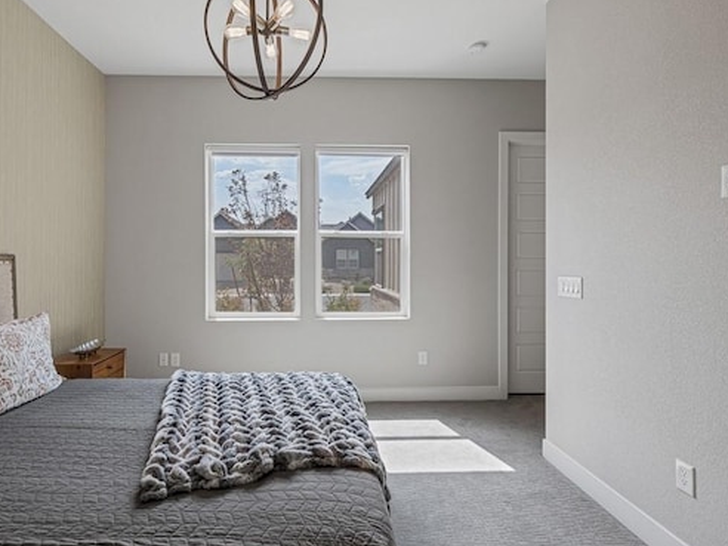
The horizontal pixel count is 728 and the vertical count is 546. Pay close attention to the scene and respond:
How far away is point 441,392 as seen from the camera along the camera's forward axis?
465cm

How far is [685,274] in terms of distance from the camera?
7.01 ft

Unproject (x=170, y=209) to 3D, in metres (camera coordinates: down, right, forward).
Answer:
(-0.54, -1.63, 4.32)

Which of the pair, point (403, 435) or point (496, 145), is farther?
point (496, 145)

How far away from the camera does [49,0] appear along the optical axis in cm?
298

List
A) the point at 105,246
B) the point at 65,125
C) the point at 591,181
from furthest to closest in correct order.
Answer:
the point at 105,246 → the point at 65,125 → the point at 591,181

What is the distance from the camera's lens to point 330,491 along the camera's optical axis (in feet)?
4.89

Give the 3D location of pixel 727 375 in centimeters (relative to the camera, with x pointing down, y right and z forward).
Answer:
(35, 125, 194)

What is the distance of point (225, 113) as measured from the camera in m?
4.34

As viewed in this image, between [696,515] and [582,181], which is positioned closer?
[696,515]

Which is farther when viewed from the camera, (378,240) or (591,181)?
(378,240)

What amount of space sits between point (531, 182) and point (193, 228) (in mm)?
2978

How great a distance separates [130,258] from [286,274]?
1.31 metres

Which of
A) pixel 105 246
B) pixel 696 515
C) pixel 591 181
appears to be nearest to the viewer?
pixel 696 515

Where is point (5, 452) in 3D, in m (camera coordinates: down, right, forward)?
(0.59, -1.18, 1.66)

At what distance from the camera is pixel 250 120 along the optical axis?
4.37 m

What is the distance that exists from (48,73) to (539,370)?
451 centimetres

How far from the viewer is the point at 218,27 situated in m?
3.37

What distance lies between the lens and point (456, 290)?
465 cm

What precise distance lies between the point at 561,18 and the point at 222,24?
2067 millimetres

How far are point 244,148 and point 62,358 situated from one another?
2.18m

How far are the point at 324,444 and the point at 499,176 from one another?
3513 millimetres

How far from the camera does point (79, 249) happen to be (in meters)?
3.80
